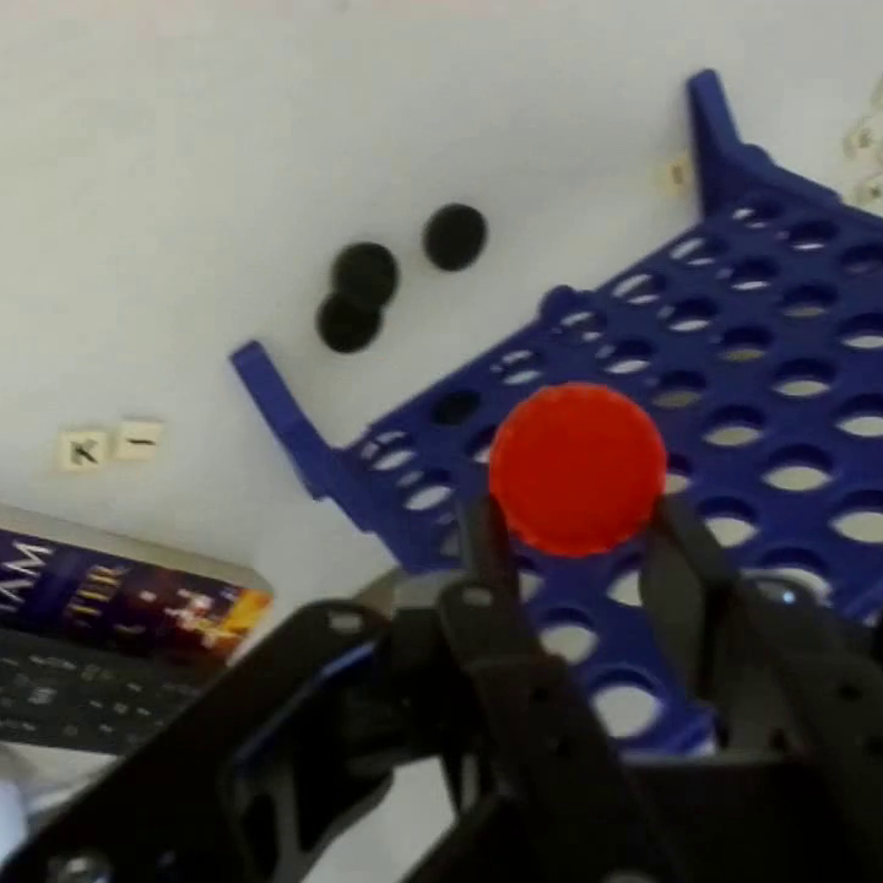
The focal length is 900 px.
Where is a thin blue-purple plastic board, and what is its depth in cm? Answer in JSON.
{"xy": [871, 375], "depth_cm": 35.1}
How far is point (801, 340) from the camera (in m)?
0.378
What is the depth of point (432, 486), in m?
0.392
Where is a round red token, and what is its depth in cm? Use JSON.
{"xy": [577, 470], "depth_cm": 16.6}
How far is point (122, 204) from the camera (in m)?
0.344
